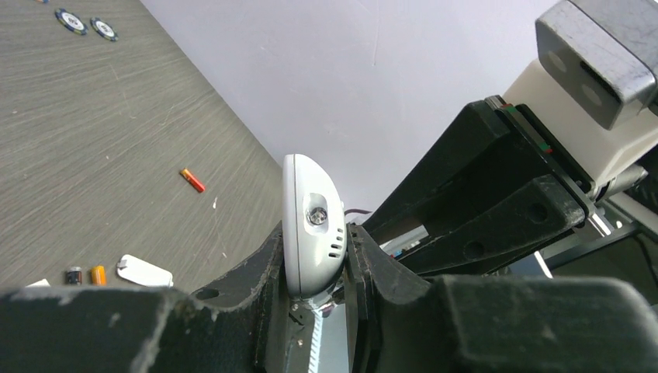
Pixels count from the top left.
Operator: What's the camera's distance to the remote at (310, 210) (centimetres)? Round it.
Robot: Roughly 10 centimeters.
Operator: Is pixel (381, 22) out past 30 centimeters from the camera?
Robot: Yes.
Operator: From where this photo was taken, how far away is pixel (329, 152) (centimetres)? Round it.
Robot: Roughly 83 centimeters.
